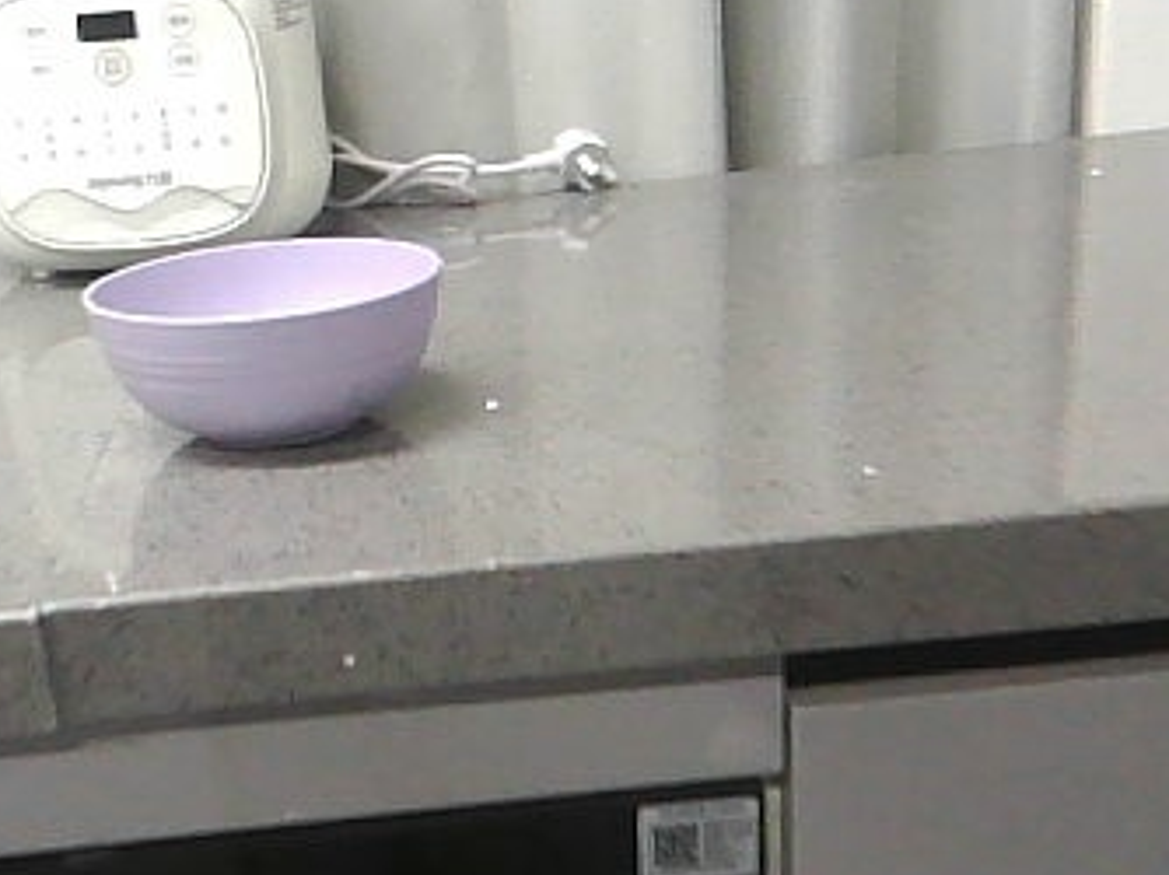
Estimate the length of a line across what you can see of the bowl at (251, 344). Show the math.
Real span ≈ 11.5 cm
Edges: (107, 356), (428, 331)
Span in pixels = sqrt((428 - 107)^2 + (356 - 331)^2) = 322 px
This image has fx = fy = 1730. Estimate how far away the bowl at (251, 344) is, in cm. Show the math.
Distance = focal length * real span / span in pixels = 1730 * 11.5 / 322 = 61.8 cm
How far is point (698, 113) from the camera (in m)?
1.103
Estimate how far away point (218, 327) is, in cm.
59.1
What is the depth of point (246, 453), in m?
0.643
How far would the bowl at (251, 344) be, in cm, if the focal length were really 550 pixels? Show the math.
Distance = focal length * real span / span in pixels = 550 * 11.5 / 322 = 19.6 cm
